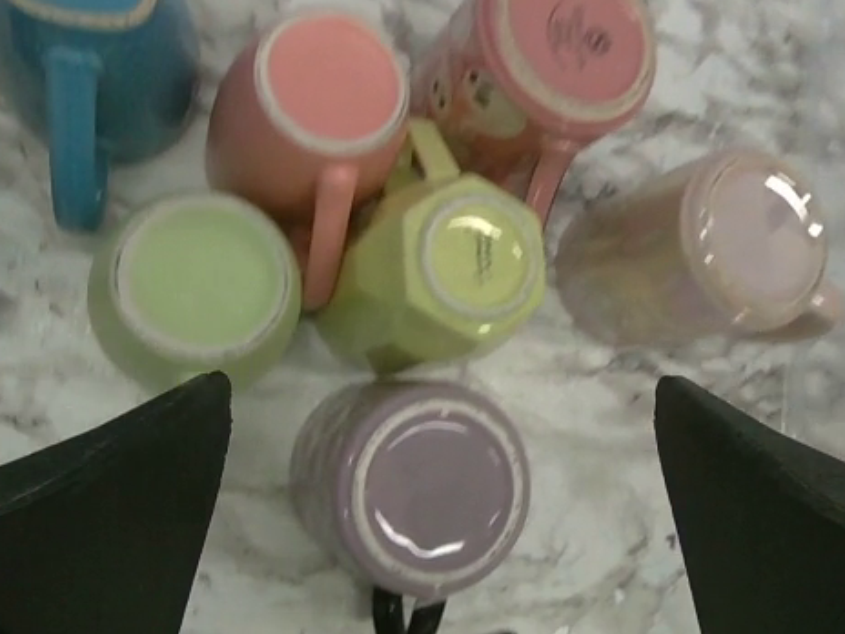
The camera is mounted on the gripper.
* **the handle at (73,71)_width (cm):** 1.5
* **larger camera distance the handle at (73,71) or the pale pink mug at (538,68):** pale pink mug
